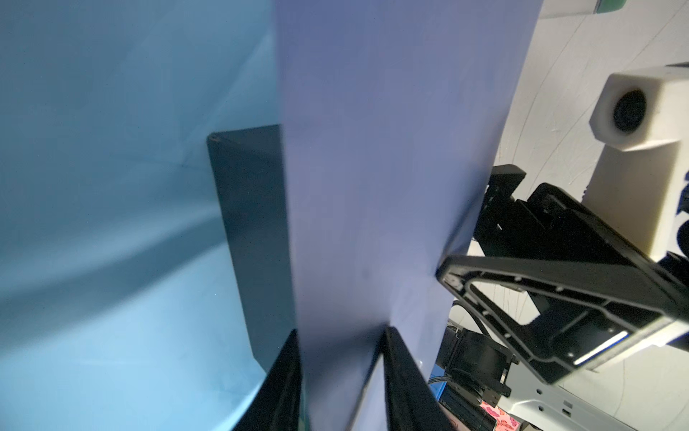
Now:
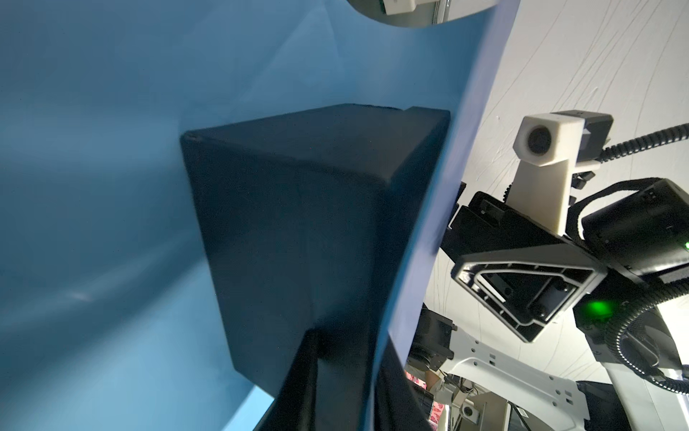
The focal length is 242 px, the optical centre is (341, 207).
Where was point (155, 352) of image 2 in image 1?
[166, 390]
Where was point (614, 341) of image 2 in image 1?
out of view
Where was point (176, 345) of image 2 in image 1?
[185, 383]
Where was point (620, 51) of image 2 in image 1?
out of view
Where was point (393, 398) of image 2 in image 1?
on the gripper
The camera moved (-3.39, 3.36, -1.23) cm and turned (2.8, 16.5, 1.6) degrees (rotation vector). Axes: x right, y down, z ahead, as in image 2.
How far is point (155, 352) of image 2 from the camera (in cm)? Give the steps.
Match in image 1: (166, 390)
Lens distortion: small, but non-square pixels can throw off triangulation
Depth ≈ 9.1 cm
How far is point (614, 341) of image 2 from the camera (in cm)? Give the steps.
Match in image 1: out of view, so can't triangulate
Depth ≈ 21.9 cm
